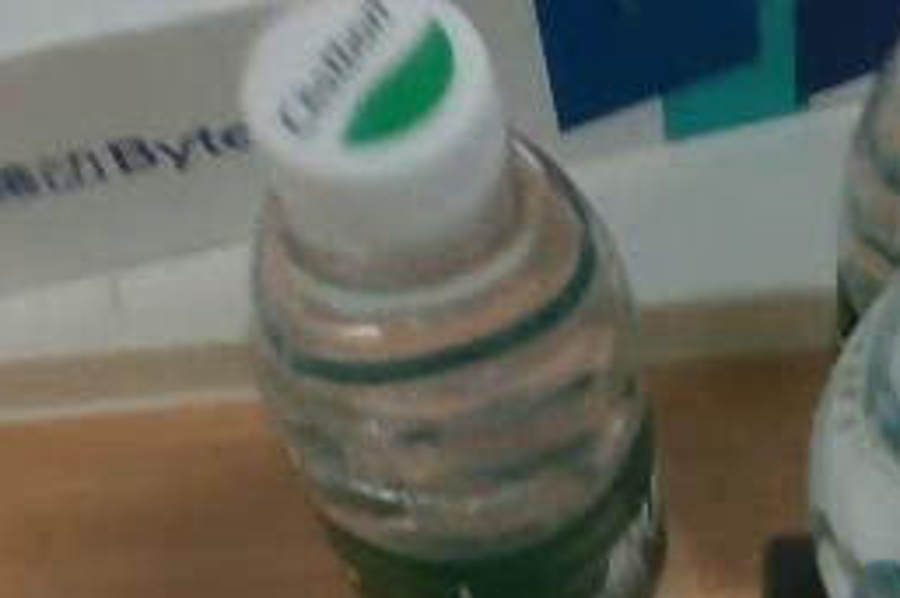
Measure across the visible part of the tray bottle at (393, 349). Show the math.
Actual span ≈ 5.9 cm
Edges: (256, 369), (634, 316)
Span in the image = √((634 - 256)² + (369 - 316)²) = 382 px
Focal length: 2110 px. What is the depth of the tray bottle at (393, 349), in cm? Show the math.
Depth = focal length · actual span / span in the image = 2110 · 5.9 / 382 = 32.6 cm
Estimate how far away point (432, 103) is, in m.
0.279
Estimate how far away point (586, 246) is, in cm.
32.3
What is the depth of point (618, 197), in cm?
51.1
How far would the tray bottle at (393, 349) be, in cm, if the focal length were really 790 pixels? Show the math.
Depth = focal length · actual span / span in the image = 790 · 5.9 / 382 = 12.2 cm
